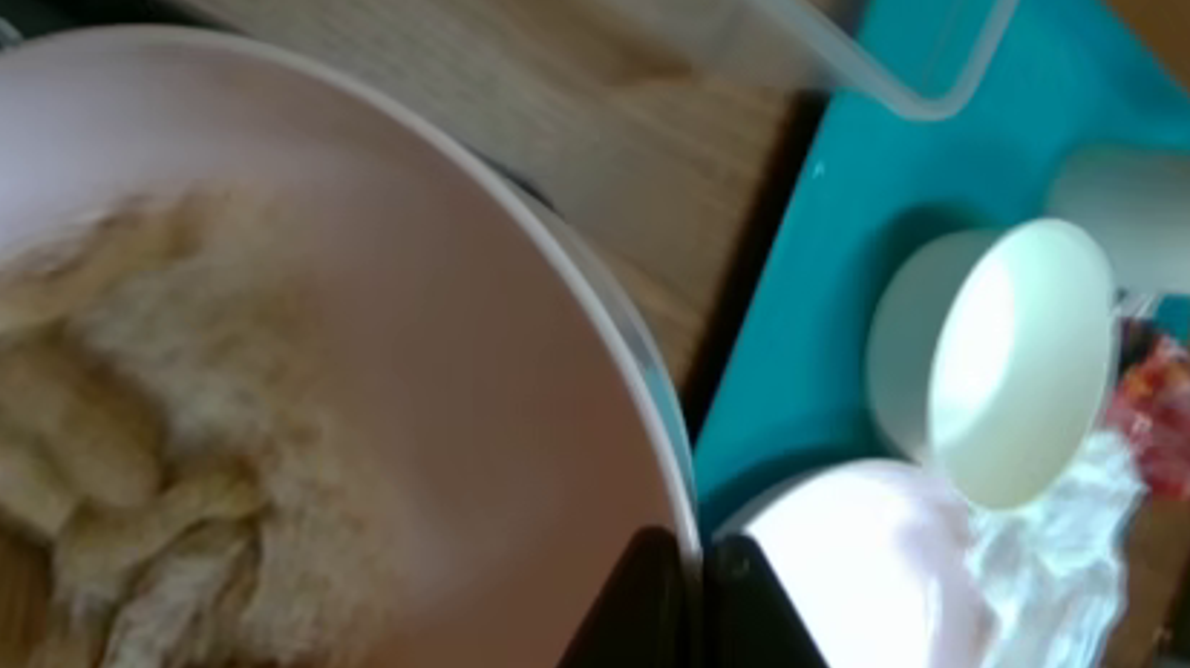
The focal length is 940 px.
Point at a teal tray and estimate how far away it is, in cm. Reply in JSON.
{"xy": [906, 179], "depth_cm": 38.3}
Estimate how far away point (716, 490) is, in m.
0.345
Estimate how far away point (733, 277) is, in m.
0.340
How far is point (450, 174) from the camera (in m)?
0.123
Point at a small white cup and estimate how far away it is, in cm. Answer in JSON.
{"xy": [989, 349], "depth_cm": 41.2}
